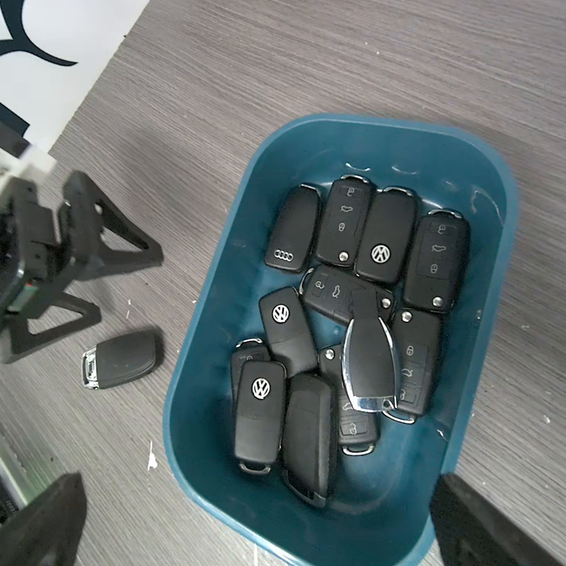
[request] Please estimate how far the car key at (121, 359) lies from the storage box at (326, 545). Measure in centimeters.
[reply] 21.2 centimeters.
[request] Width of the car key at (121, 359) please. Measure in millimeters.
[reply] 40 millimeters.
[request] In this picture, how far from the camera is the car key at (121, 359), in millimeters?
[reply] 315 millimeters.
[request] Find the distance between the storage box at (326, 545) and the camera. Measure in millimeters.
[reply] 204 millimeters.
